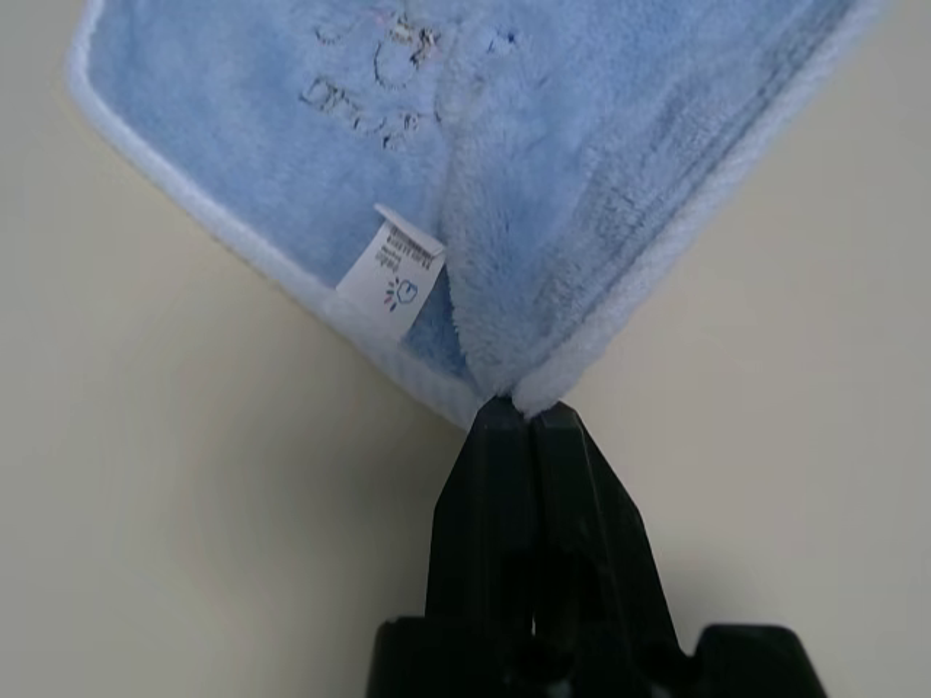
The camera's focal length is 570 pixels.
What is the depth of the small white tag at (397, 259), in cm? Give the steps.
Real size ≈ 2.4 cm
Opposite edges: (369, 316), (414, 227)
Size in the image = √((414 - 369)² + (316 - 227)²) = 100 px
Distance from the camera = focal length · real size / size in the image = 570 · 2.4 / 100 = 13.7 cm
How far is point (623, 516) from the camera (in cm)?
7.9
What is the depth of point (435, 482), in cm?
14.6
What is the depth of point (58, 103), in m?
0.169
